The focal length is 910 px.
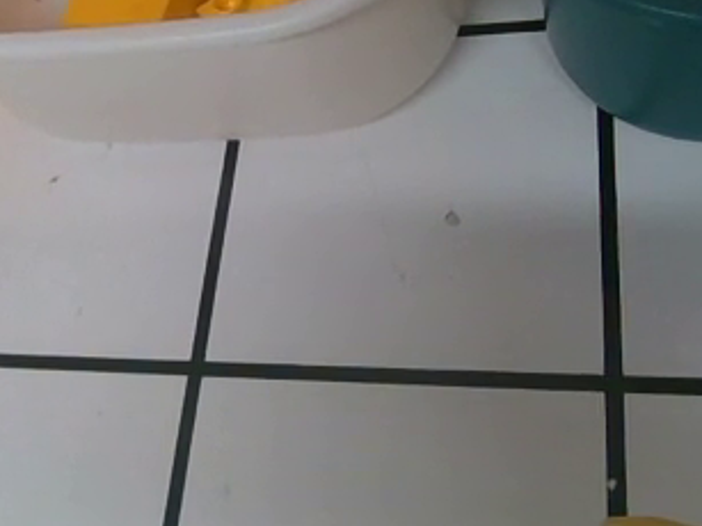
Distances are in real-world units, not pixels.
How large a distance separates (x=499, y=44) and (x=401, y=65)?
3.9 centimetres

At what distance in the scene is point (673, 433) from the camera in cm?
19.9

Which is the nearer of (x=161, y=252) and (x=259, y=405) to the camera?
(x=259, y=405)

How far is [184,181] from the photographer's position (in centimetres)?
25.3

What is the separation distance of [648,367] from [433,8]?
0.095m

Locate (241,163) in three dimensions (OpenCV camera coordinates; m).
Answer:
(-0.031, -0.028, 0.251)

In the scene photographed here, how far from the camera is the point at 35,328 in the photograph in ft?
0.795

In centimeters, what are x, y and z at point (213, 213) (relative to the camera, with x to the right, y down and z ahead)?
(-3.8, -1.4, 24.6)

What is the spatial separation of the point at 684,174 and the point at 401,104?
7.4 cm

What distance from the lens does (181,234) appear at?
0.805ft

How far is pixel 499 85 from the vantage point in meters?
0.244

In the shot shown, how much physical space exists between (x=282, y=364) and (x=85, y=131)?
9.1 centimetres

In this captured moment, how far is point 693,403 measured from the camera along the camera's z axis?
20.1 centimetres

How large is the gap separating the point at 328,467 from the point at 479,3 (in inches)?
5.31

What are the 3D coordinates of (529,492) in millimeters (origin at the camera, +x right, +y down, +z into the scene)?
(38, 49, 200)

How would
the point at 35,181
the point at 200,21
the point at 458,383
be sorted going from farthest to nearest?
the point at 35,181, the point at 458,383, the point at 200,21

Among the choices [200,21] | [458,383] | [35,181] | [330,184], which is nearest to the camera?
[200,21]

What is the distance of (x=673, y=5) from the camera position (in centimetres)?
16.5

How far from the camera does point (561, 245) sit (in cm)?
22.2

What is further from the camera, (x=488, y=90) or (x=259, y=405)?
(x=488, y=90)

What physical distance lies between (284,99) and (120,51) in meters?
0.045

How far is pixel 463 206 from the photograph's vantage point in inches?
9.10

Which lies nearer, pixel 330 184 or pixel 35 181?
pixel 330 184
